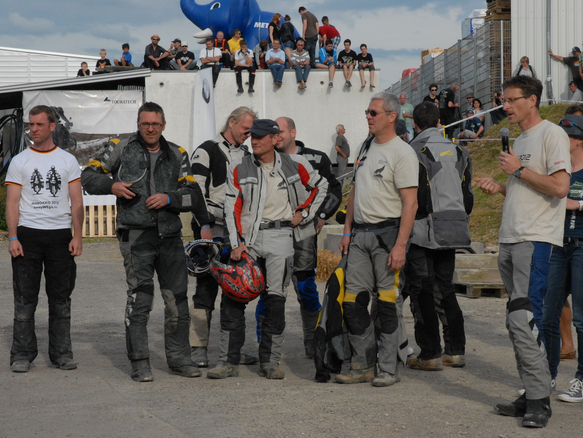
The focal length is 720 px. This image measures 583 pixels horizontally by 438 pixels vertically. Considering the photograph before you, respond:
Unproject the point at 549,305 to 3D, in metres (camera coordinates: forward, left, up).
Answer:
(4.83, -1.72, -0.58)

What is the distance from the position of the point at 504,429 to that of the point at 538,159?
5.33 feet

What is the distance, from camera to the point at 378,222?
5.36 meters

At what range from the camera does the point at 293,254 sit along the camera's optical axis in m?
5.80

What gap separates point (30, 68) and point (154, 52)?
10632 mm

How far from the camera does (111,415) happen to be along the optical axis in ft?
15.1

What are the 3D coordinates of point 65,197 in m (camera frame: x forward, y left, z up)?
(6.01, 1.88, 0.18)

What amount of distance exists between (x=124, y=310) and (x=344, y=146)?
1277 centimetres

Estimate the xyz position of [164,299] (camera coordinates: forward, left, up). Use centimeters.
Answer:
(582, 102, -65)

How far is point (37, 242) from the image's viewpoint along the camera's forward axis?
5.94 metres

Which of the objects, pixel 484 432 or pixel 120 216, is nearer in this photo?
pixel 484 432

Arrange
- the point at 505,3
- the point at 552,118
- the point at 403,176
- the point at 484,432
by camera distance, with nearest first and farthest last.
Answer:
the point at 484,432 → the point at 403,176 → the point at 552,118 → the point at 505,3

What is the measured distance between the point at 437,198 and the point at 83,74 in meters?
17.2

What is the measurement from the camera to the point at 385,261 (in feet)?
17.5

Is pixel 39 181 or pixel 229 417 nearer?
pixel 229 417

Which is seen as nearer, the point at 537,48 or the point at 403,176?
the point at 403,176

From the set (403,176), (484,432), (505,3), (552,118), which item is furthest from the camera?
(505,3)

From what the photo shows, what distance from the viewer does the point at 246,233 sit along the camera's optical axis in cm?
567

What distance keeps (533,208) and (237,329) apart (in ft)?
8.08

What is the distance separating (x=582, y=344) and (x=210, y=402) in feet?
8.40

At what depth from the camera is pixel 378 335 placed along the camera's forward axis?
5.77 metres

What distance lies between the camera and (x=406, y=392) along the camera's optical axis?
5169 mm

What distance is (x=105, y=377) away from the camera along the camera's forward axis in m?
5.73
